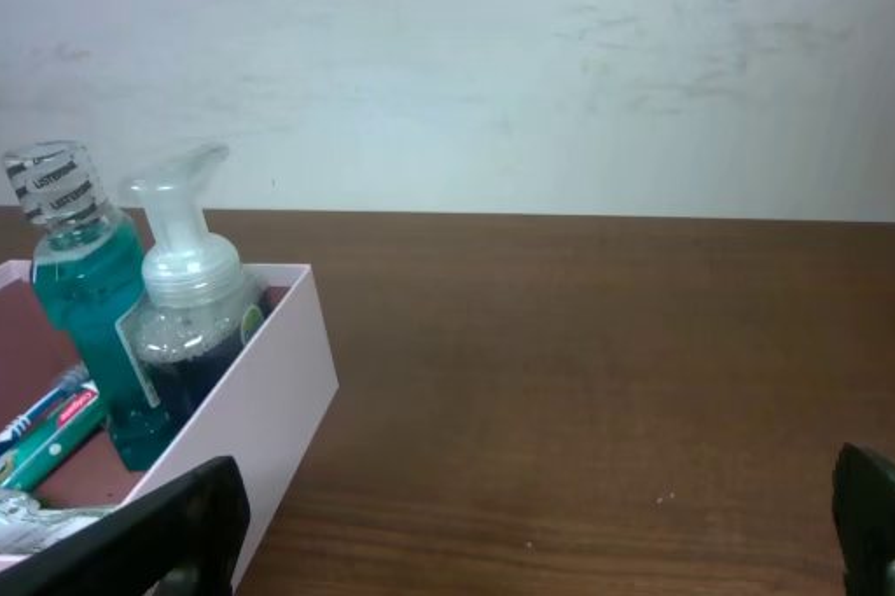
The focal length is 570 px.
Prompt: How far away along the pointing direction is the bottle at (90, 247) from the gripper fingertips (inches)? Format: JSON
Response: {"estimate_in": 7}

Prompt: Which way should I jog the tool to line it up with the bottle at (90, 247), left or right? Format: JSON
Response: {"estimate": "left"}

